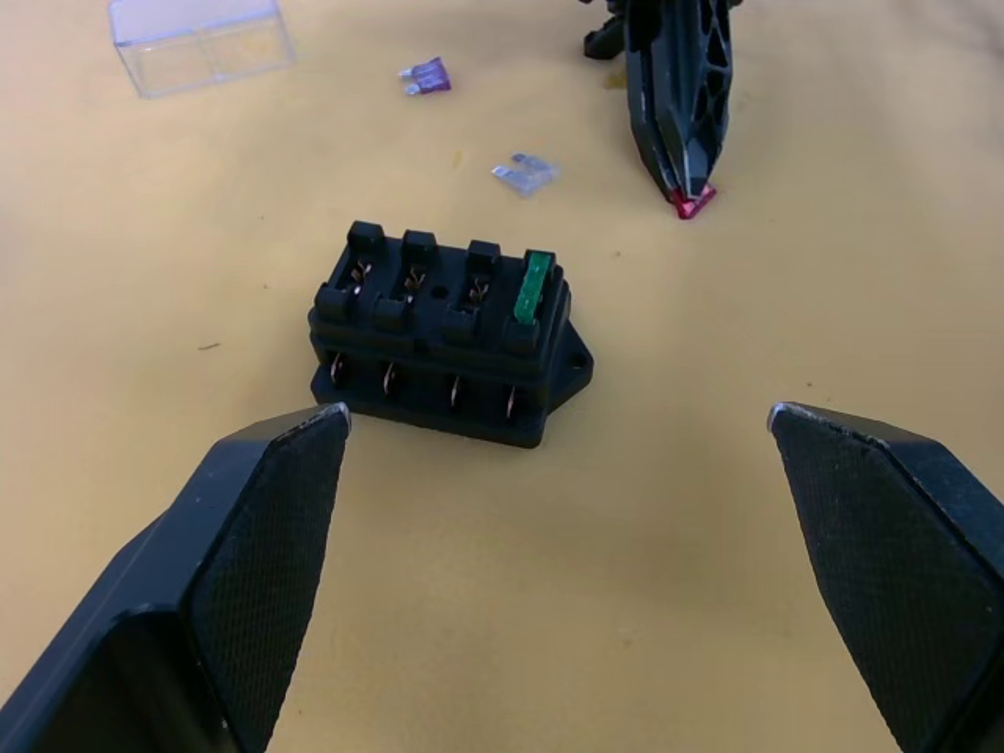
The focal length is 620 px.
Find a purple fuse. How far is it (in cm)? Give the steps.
Pixel: (424, 76)
Endpoints: (403, 83), (448, 72)
Size in pixels = √((448 − 403)² + (83 − 72)²) = 46 px
True size ≈ 2.0 cm
Distance = focal length × true size ÷ size in pixels = 620 × 2.0 ÷ 46 = 27.0 cm
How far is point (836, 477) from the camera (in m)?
0.083
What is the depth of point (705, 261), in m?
0.205
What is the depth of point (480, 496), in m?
0.164
